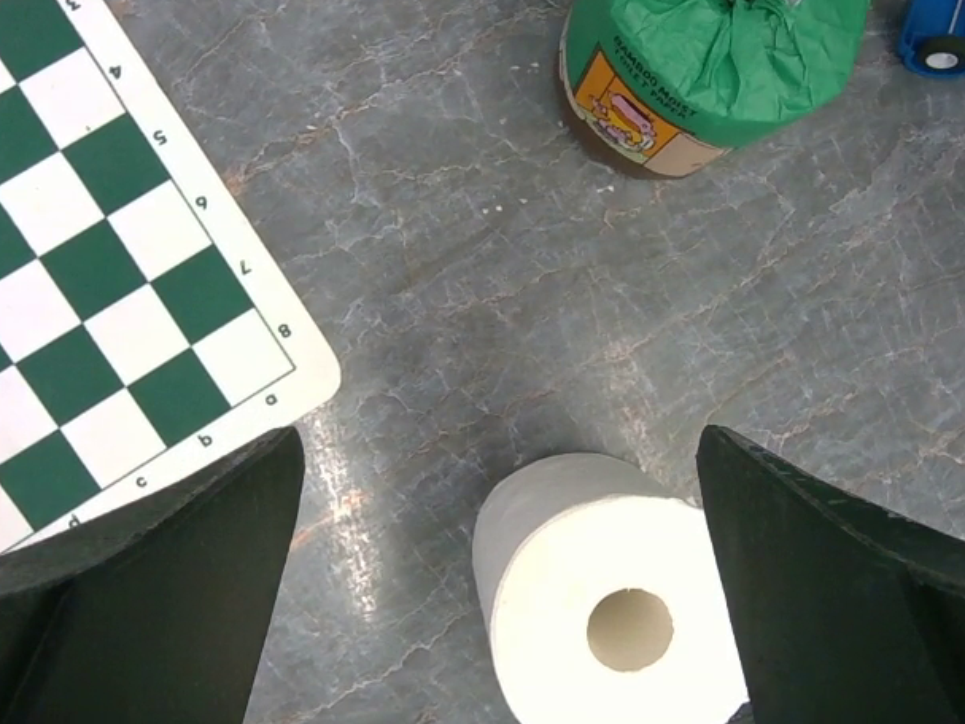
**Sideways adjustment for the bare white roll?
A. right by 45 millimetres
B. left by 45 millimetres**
A.

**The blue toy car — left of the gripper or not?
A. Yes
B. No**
B.

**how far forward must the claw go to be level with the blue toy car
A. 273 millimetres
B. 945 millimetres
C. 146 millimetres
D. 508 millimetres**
A.

